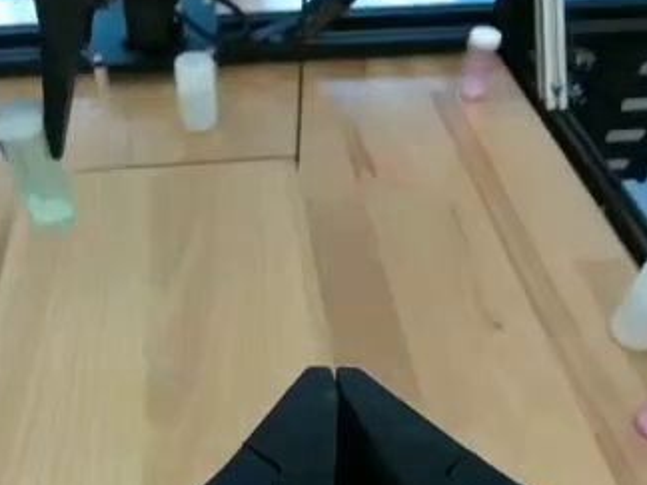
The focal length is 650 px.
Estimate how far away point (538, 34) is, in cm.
62.7
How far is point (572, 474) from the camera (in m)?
0.366
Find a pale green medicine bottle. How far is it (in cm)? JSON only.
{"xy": [44, 178], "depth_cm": 30.2}
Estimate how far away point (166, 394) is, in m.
0.346
